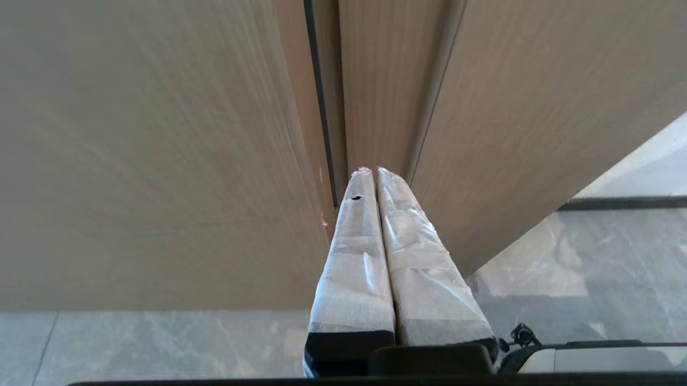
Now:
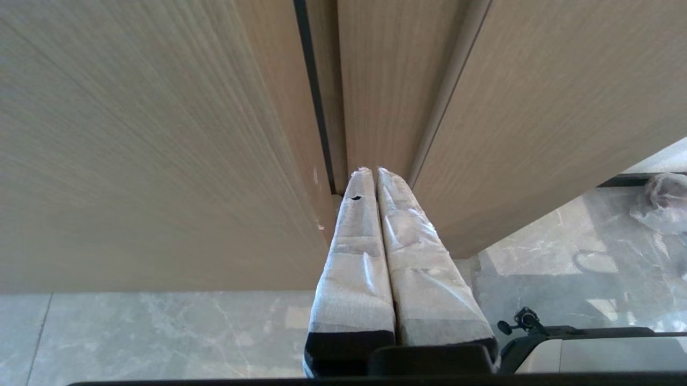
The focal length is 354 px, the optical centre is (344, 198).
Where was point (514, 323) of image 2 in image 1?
[511, 339]
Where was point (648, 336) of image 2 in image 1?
[635, 346]
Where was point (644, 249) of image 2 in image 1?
[637, 270]
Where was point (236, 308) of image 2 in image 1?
[238, 327]
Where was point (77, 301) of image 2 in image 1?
[82, 319]
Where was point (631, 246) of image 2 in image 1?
[624, 268]
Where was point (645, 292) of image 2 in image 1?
[640, 312]
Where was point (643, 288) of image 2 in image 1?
[638, 308]
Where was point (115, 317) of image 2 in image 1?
[119, 336]
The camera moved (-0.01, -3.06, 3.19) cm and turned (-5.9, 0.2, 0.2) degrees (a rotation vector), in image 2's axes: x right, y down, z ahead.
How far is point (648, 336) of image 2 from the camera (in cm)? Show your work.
Match in image 1: (635, 346)
Lens distortion: small
Corrected for the turn = (635, 346) rotated by (5.9, -0.2, -0.2) degrees = (623, 304)
Disparity in y = 304 - 336 = -32 px
Pixels from centre = 304 - 198 = 106 px
Depth = (focal length · move down - pixels from centre · move ahead) / disparity = (354 · (-3.06) - 106 · 3.19) / (-32) = (-1083.24 - 338.14) / (-32) = -1421.38 / (-32) = 44.4 cm
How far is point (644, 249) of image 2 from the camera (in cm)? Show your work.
Match in image 1: (637, 270)
Lens distortion: small
Corrected for the turn = (637, 270) rotated by (5.9, -0.2, -0.2) degrees = (631, 232)
Disparity in y = 232 - 249 = -17 px
Pixels from centre = 232 - 198 = 34 px
Depth = (focal length · move down - pixels from centre · move ahead) / disparity = (354 · (-3.06) - 34 · 3.19) / (-17) = (-1083.24 - 108.46) / (-17) = -1191.7 / (-17) = 70.1 cm
